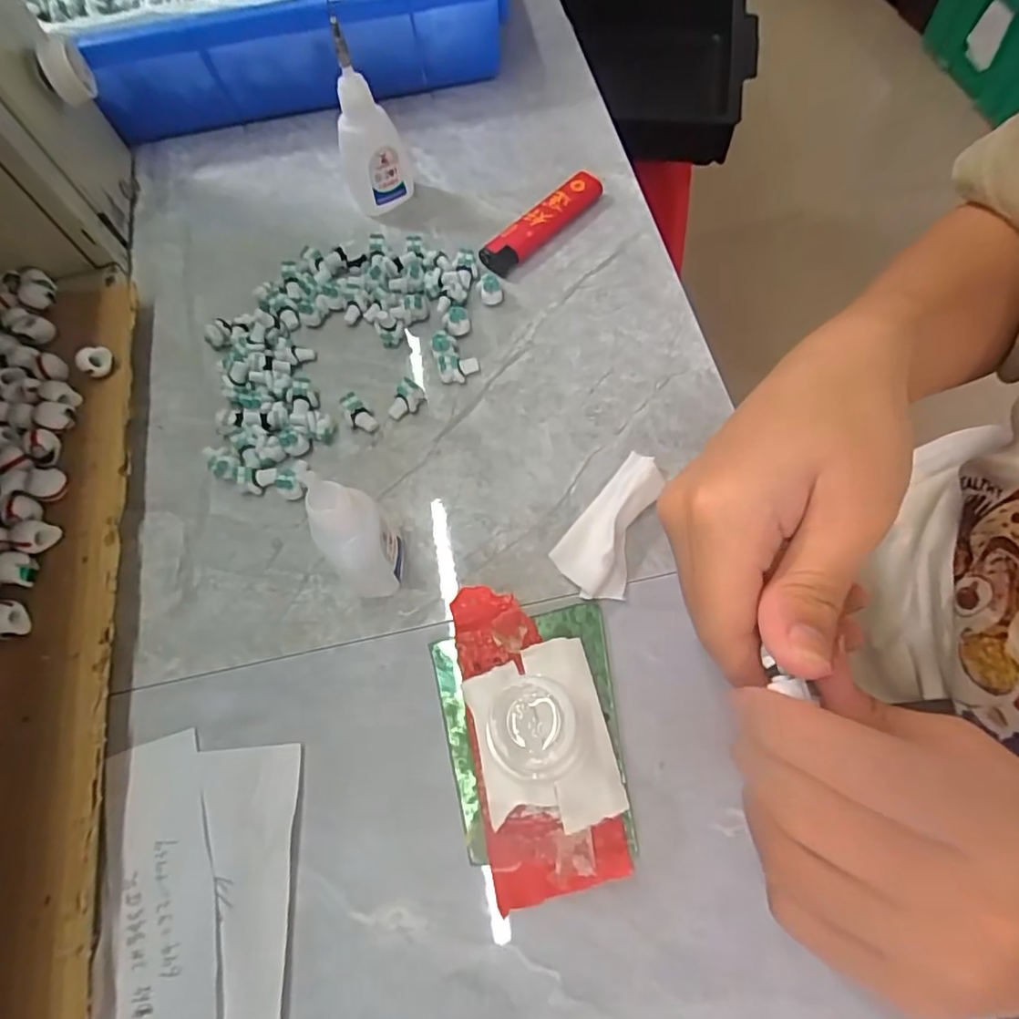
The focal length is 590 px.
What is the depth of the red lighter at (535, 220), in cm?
31.5
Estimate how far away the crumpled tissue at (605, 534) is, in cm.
23.8
